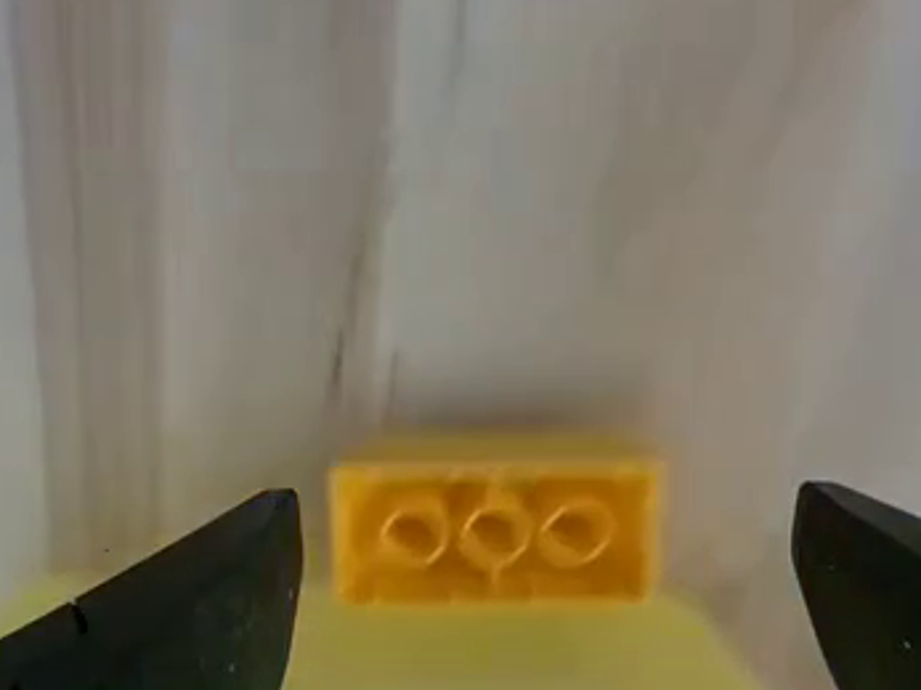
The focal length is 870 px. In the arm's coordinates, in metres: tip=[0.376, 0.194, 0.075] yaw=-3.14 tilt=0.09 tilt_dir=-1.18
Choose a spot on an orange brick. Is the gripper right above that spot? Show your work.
Orange brick: pixel (497, 532)
Where the gripper would land: (550, 381)
Error right in the picture: about -0.011 m
Error up in the picture: about -0.025 m
Picture right, in the arm's axes = (cos(yaw), sin(yaw)) = (cos(-3.14), sin(-3.14)) = (-1.000, -0.002)
Picture up, in the arm's axes = (-sin(yaw), cos(yaw)) = (0.002, -1.000)
Move = error right * picture right + error up * picture up = -0.011 * (-1.000, -0.002) + (-0.025) * (0.002, -1.000) = (0.011, 0.025) m
Goal = tip + move = (0.376, 0.194) + (0.011, 0.025) = (0.387, 0.219) m
Distance to move = sqrt(0.011^2 + 0.025^2) = 0.027 m
Lined up (within 0.02 m)? 0.027 >= 0.02, so no
